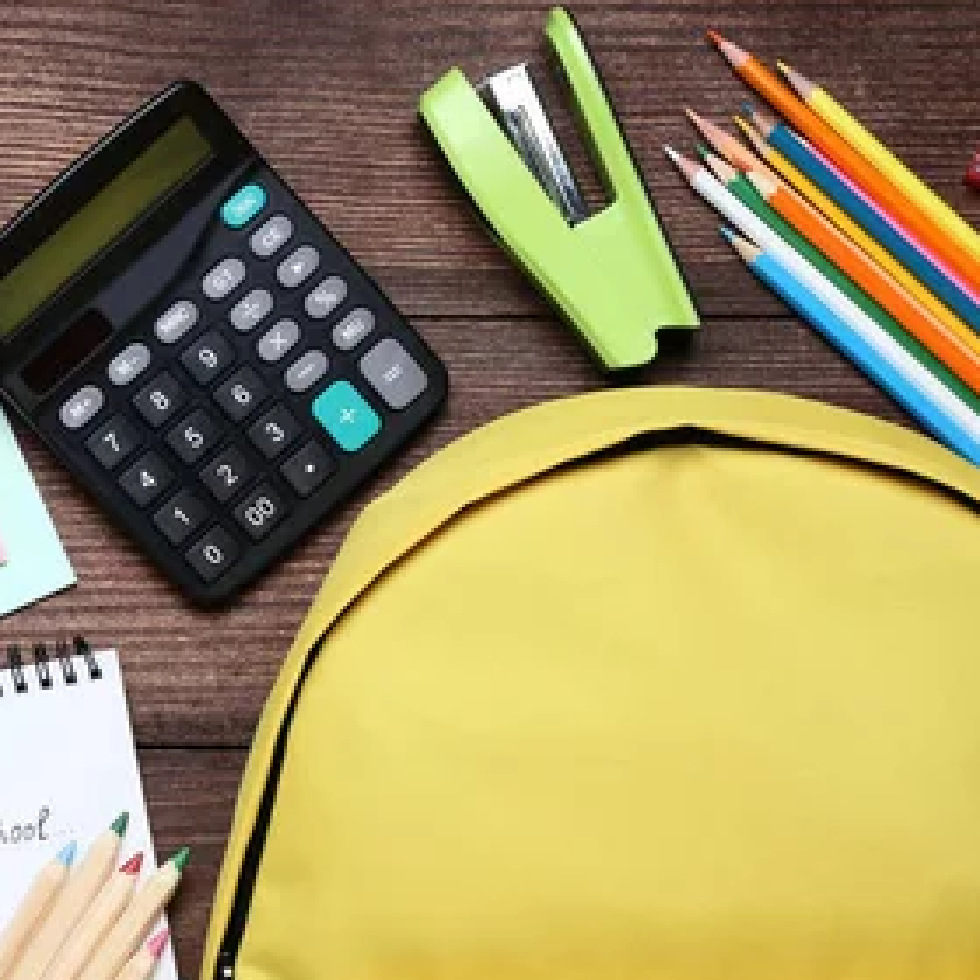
The overall length of the green stapler works out to 11.6 cm.
A string stretched from the blue colored pencil at (890, 379) to the green stapler at (551, 208) would measure 12.9 cm.
